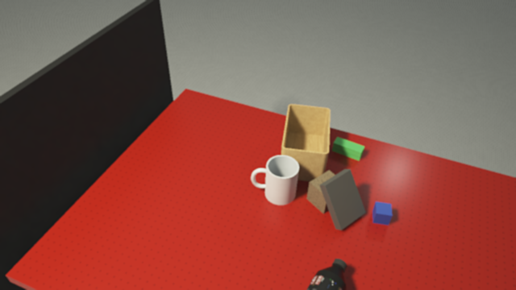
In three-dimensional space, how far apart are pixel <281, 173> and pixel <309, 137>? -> 8.1 in.
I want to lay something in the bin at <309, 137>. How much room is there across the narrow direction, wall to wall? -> 4.4 in.
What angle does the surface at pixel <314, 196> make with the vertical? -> 0°.
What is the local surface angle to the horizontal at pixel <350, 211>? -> 52°.
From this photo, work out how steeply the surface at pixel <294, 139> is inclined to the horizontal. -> 0°.
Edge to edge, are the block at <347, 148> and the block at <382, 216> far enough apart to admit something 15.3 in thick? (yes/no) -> No.
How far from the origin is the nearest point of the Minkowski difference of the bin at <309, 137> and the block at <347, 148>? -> 0.8 in.
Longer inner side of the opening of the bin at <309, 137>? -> 7.3 in.
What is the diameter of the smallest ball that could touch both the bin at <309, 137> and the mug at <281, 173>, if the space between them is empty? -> 0.6 in.
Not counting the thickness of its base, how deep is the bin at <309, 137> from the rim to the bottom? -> 4.0 in.
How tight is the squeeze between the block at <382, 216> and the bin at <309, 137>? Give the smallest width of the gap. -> 5.9 in.
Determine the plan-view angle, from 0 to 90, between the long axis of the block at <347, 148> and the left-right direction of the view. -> 29°.
